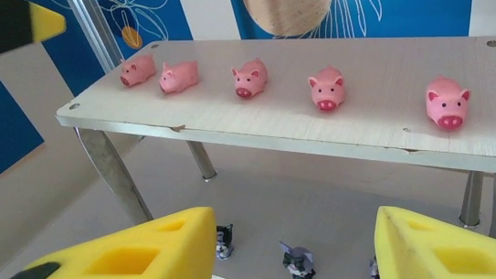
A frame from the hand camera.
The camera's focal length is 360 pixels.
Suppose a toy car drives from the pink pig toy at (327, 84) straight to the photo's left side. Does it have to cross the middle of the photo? yes
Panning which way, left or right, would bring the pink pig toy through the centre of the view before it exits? right
